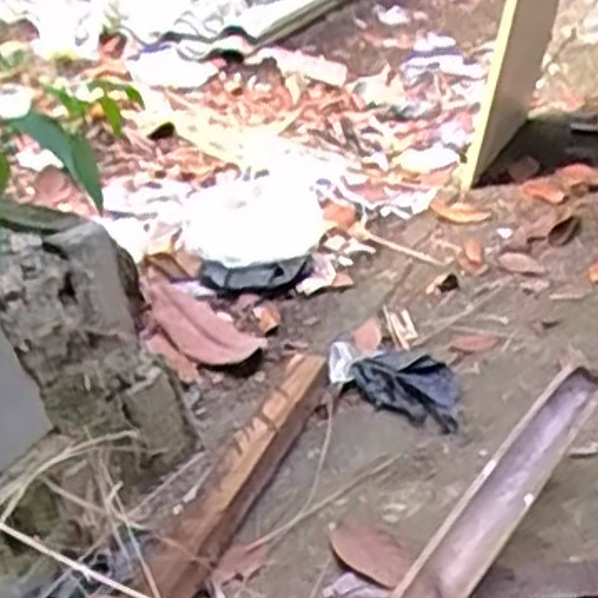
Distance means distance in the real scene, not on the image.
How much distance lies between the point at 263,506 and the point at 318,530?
8.0 centimetres

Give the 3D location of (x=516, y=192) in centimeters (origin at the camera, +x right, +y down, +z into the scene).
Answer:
(47.0, -22.9, 210.8)

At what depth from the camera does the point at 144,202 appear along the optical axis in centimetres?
212.3

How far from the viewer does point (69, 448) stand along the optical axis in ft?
4.11

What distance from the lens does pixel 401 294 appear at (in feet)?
5.86

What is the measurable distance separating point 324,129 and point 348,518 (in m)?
1.53

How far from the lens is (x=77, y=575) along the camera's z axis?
1145mm

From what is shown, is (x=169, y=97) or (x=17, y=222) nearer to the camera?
(x=17, y=222)

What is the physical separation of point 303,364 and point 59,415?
16.72 inches

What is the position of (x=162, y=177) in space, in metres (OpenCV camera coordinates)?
(-0.303, -0.269, 2.246)

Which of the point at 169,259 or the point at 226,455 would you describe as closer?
the point at 226,455

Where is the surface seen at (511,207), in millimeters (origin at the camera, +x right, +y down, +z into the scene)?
(446, -191, 2047)

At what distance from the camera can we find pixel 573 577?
1.09 m

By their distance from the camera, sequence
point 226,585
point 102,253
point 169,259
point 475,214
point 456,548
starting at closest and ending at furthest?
point 456,548 → point 226,585 → point 102,253 → point 169,259 → point 475,214

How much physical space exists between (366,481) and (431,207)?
0.92 meters

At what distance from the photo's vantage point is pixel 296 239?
192.3 cm

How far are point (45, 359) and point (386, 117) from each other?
1730 millimetres

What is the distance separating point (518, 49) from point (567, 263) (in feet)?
1.67

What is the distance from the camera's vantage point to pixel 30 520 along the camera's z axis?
1203 millimetres

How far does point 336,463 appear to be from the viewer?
1393mm

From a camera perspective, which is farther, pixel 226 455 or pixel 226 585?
pixel 226 455

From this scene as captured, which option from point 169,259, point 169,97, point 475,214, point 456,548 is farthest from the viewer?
point 169,97

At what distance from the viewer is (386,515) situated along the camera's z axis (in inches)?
50.14
